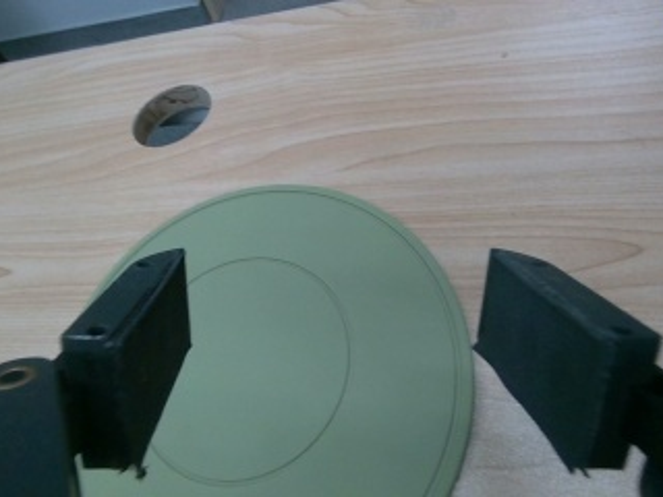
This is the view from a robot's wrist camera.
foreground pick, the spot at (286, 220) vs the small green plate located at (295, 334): small green plate located at (295, 334)
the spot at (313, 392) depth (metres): 0.15
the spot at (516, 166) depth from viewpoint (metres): 0.19
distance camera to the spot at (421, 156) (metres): 0.20
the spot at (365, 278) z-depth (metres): 0.17
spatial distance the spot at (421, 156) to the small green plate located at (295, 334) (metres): 0.10
